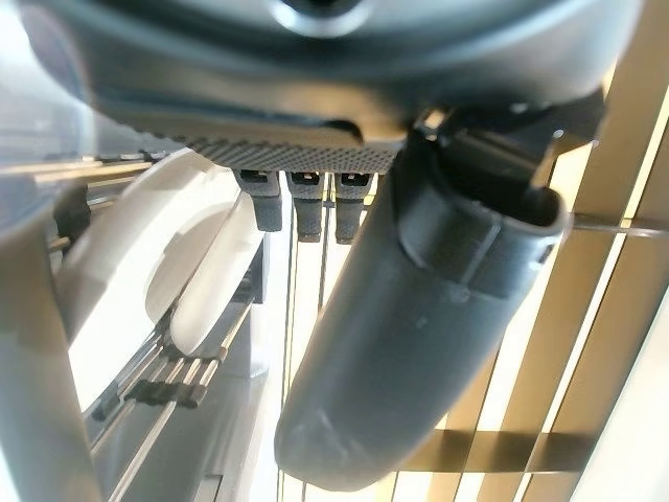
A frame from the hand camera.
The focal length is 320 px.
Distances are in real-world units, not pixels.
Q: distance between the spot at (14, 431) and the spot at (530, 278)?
Looks like 13.9 cm.
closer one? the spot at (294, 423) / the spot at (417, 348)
The closer one is the spot at (417, 348).
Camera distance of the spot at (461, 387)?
Around 6.7 cm.
